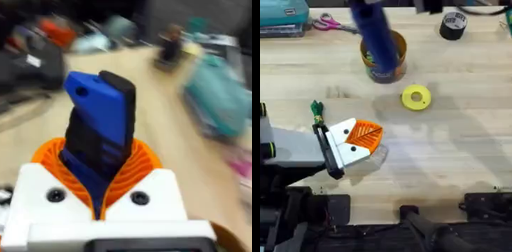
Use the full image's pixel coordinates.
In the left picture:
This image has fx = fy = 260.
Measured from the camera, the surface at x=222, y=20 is 268 cm away.
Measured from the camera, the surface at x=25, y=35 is 82 cm away.
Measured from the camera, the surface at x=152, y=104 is 75 cm away.
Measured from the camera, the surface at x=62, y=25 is 95 cm away.
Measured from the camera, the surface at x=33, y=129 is 66 cm away.
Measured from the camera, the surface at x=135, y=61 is 88 cm away.
